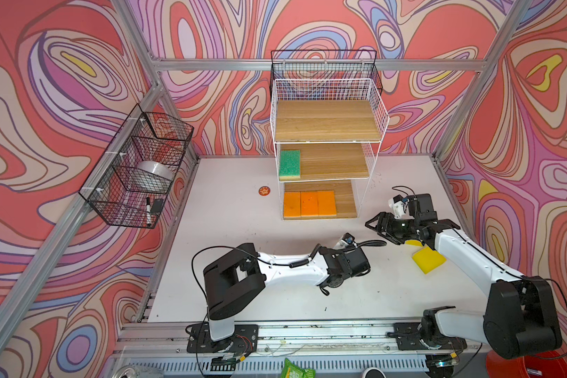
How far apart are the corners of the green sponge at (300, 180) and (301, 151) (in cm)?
11.6
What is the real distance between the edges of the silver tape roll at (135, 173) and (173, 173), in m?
0.095
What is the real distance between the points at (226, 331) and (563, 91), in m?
1.050
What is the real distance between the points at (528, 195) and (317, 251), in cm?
67.6
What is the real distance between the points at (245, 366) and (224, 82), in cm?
95.3
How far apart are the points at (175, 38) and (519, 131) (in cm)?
116.2
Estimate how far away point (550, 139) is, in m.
0.705
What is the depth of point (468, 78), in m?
0.995
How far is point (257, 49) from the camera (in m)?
0.910
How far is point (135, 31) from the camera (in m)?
0.812
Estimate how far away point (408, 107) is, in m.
1.082
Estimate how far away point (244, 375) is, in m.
0.693
